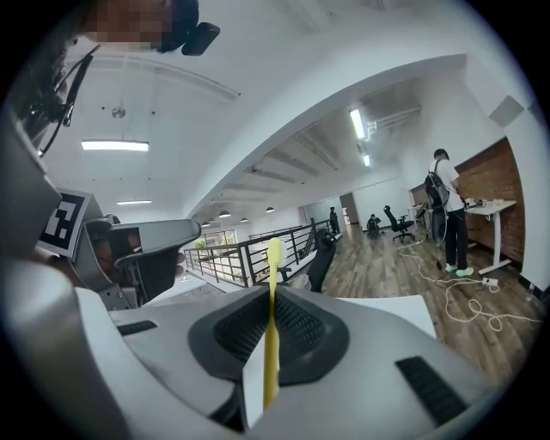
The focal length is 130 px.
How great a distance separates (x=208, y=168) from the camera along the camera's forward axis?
2.289 m

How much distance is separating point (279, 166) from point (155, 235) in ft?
15.998

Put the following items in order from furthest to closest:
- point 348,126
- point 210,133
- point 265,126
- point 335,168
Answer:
1. point 335,168
2. point 348,126
3. point 210,133
4. point 265,126

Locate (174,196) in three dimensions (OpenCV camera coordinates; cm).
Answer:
(-403.7, -92.1, 441.2)

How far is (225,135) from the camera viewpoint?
1815 millimetres

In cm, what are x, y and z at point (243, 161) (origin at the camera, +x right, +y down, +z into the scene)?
(-40.9, -75.8, 160.8)

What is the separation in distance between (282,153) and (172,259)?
4.178 metres

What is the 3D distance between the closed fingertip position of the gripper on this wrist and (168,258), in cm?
11.7

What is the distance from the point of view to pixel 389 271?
1.539m

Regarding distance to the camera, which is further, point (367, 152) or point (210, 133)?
point (367, 152)

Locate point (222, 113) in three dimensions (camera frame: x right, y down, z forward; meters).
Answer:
(-0.938, -1.889, 1.852)

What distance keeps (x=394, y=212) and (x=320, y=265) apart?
519.4cm

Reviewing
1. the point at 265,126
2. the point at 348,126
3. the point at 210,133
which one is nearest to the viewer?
the point at 265,126

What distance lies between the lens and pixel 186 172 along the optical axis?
326.7 cm

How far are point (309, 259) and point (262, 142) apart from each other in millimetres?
2634

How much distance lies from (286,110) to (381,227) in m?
5.445

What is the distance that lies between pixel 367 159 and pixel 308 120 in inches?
148.40

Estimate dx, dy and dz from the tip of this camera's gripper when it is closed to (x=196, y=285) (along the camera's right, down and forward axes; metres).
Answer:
(-0.646, 0.503, 0.812)

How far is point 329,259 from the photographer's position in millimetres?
818

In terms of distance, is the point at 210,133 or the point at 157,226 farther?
the point at 210,133

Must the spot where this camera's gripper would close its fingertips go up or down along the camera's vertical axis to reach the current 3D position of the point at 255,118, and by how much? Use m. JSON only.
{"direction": "up", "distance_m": 1.297}

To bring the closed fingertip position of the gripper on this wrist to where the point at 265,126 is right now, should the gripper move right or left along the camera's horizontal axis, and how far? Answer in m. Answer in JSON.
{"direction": "left", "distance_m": 0.088}

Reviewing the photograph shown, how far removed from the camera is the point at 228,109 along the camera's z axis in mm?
1742

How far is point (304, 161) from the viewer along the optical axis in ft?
14.852

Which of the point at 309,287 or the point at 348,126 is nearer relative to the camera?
the point at 309,287

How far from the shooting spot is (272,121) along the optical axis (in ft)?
3.895

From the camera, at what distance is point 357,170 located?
15.481ft
